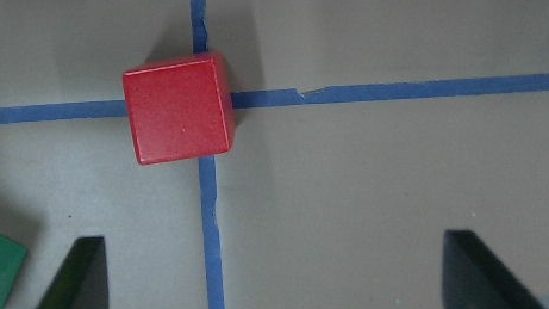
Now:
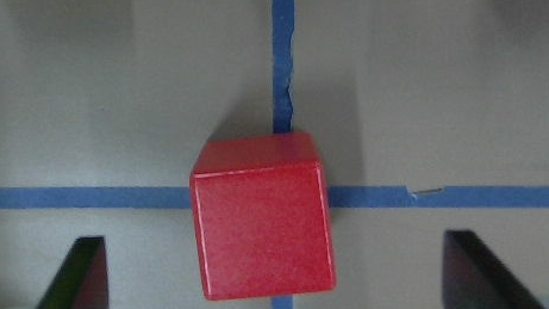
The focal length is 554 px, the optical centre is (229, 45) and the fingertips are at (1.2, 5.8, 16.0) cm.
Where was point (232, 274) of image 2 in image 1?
[156, 144]
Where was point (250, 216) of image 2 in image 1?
[167, 100]
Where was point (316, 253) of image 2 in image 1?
[215, 124]
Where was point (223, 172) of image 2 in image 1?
[146, 70]
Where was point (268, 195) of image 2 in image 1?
[179, 84]
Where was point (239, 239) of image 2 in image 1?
[160, 117]
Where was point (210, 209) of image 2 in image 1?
[137, 97]
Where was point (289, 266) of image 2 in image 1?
[197, 135]
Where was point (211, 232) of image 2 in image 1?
[139, 113]
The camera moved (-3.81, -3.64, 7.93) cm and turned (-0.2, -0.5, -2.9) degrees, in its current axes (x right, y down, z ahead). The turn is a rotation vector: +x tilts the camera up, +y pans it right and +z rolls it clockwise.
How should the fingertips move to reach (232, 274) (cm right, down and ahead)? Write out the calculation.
Match in image 1: (156, 144)
Lens distortion: small
With the camera's turn undone = (156, 144) rotated by (0.2, 0.5, 2.9) degrees = (156, 138)
Parallax in y = 138 − 274 = -136 px
Pixels from centre = 138 − 45 = 93 px
Depth = (focal length × move down − pixels from centre × move ahead) / parallax = (554 × (-3.64) − 93 × 7.93) / (-136) = (-2016.56 − 737.49) / (-136) = -2754.05 / (-136) = 20.3 cm
Right of the camera = (x − centre x) × depth / focal length = (232 − 229) × 20.3 / 554 = 0.1 cm
Down from the camera = (y − centre y) × depth / focal length = (274 − 45) × 20.3 / 554 = 8.4 cm
Offset = (right, down, depth) − fingertips = (0.1, 8.4, 20.3) − (1.2, 5.8, 16.0) = (-1.1, 2.6, 4.3) cm
If I closed now, would that point be between the fingertips? no
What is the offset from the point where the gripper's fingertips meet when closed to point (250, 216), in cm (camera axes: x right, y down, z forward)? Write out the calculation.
Match in image 1: (167, 100)
Lens distortion: small
With the camera's turn undone = (167, 100) rotated by (0.2, 0.5, 2.9) degrees = (169, 95)
Parallax in y = 95 − 216 = -121 px
Pixels from centre = 95 − 45 = 50 px
Depth = (focal length × move down − pixels from centre × move ahead) / parallax = (554 × (-3.64) − 50 × 7.93) / (-121) = (-2016.56 − 396.5) / (-121) = -2413.06 / (-121) = 19.9 cm
Right of the camera = (x − centre x) × depth / focal length = (250 − 229) × 19.9 / 554 = 0.8 cm
Down from the camera = (y − centre y) × depth / focal length = (216 − 45) × 19.9 / 554 = 6.1 cm
Offset = (right, down, depth) − fingertips = (0.8, 6.1, 19.9) − (1.2, 5.8, 16.0) = (-0.4, 0.3, 3.9) cm
If I closed now, would that point be between the fingertips? no
